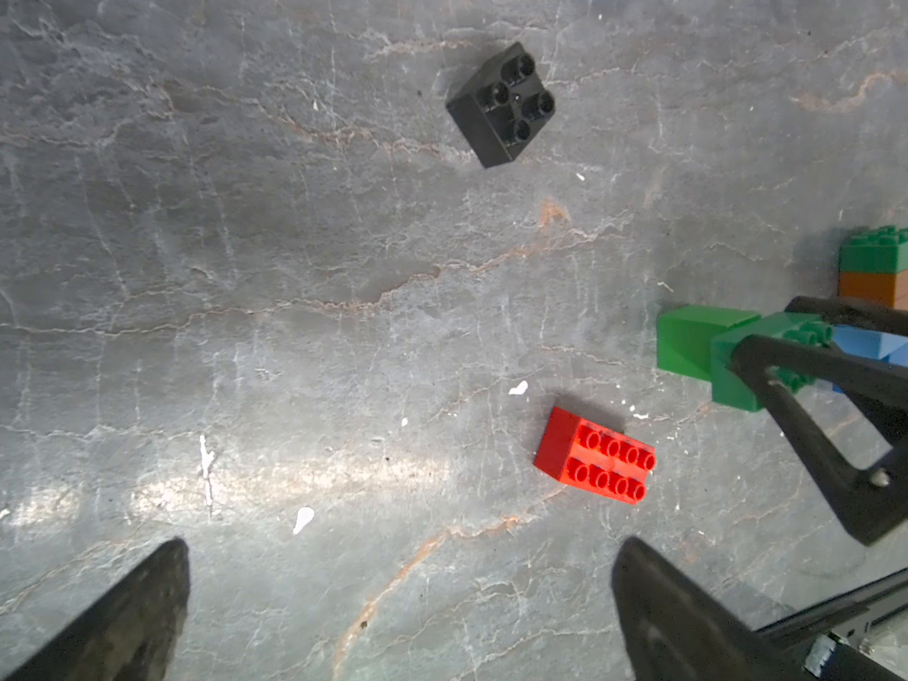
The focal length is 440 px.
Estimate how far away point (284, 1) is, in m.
0.15
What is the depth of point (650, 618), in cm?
8.1
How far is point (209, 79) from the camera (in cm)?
14.7
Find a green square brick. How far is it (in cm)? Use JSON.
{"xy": [688, 328], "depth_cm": 24.0}
